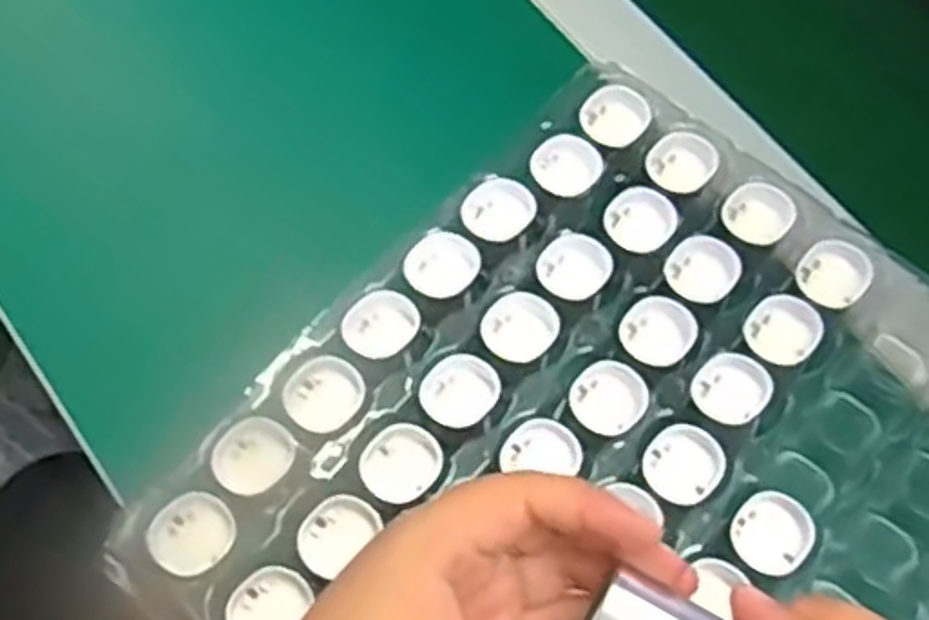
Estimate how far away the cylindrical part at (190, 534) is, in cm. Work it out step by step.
Endpoints: (145, 534), (236, 534)
True size ≈ 3.4 cm
Size in the image = 236 − 145 = 91 px
Focal length ≈ 1040 px
Depth = focal length × true size ÷ size in the image = 1040 × 3.4 ÷ 91 = 38.9 cm
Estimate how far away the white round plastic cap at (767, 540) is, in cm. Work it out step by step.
Endpoints: (737, 510), (807, 557)
True size ≈ 3.2 cm
Size in the image = √((807 − 737)² + (557 − 510)²) = 84 px
Depth = focal length × true size ÷ size in the image = 1040 × 3.2 ÷ 84 = 39.6 cm
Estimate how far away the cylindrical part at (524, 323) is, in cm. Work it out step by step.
Endpoints: (479, 326), (560, 326)
True size ≈ 3.3 cm
Size in the image = 560 − 479 = 81 px
Depth = focal length × true size ÷ size in the image = 1040 × 3.3 ÷ 81 = 42.4 cm
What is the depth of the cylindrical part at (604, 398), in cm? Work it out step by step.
Endpoints: (568, 398), (649, 398)
True size ≈ 3.2 cm
Size in the image = 649 − 568 = 81 px
Depth = focal length × true size ÷ size in the image = 1040 × 3.2 ÷ 81 = 41.1 cm
